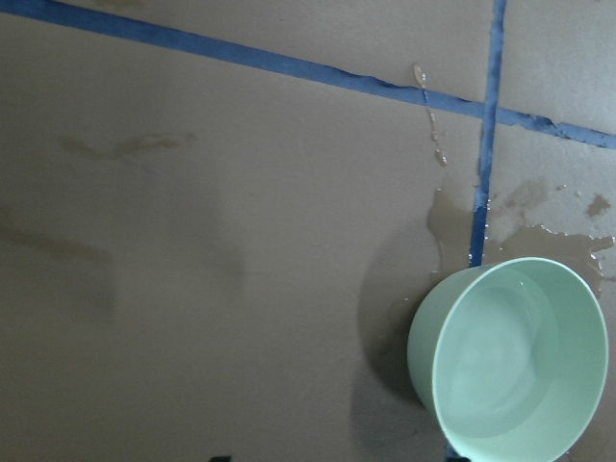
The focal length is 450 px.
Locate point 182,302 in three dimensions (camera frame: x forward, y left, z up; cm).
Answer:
(22.5, 6.3, -3.5)

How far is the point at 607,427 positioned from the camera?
1.065 ft

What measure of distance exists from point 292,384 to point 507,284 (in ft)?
0.472

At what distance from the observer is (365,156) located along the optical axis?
253mm

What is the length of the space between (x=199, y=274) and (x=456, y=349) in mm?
159

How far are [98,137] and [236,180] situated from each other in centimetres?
6.7

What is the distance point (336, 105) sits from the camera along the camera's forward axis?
24.6 cm

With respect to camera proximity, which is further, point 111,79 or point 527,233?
point 527,233

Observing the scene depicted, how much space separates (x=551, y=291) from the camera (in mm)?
268

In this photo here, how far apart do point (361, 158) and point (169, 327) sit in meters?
0.137

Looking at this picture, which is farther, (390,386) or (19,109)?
(390,386)

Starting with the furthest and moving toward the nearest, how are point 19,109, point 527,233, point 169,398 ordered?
point 527,233
point 169,398
point 19,109

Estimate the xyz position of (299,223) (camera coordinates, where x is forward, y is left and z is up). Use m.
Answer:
(0.243, 0.005, 0.005)

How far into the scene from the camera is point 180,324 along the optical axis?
22.5 centimetres

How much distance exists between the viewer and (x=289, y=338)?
0.800ft

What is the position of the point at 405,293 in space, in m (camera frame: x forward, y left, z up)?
(0.265, -0.058, -0.035)

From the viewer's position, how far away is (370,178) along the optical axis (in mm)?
255

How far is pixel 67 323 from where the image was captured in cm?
20.9

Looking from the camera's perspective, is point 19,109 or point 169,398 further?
point 169,398

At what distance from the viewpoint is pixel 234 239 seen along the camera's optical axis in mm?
232

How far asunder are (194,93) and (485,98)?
17.6 cm

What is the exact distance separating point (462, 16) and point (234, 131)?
15.8 centimetres

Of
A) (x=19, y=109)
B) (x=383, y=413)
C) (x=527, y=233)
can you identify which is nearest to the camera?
(x=19, y=109)
